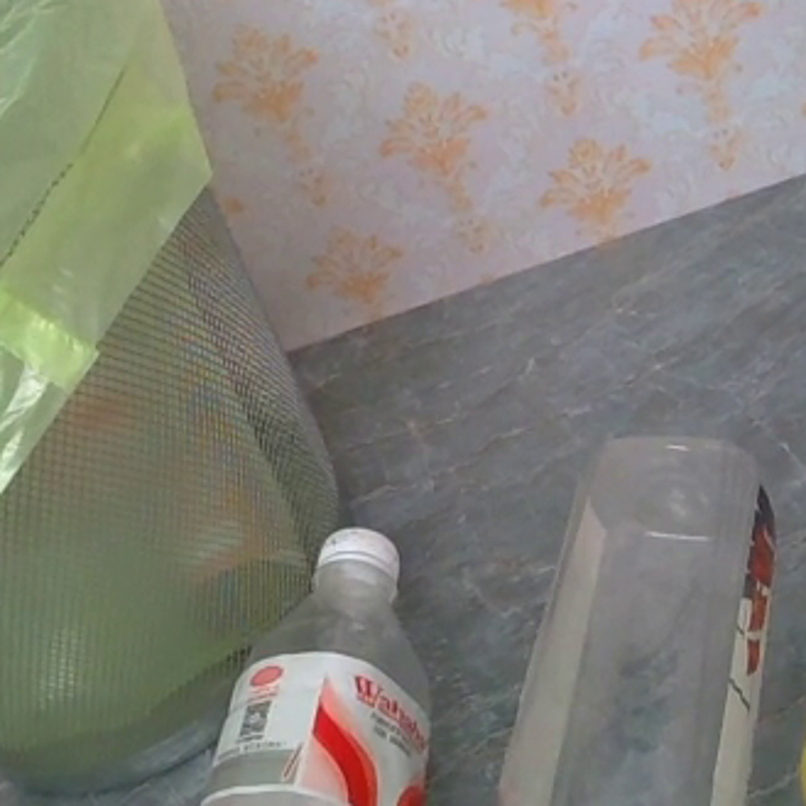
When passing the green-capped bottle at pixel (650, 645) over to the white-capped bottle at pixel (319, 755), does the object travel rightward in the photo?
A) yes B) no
B)
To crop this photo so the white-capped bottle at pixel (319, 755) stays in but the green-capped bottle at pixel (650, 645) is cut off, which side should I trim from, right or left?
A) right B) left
A)
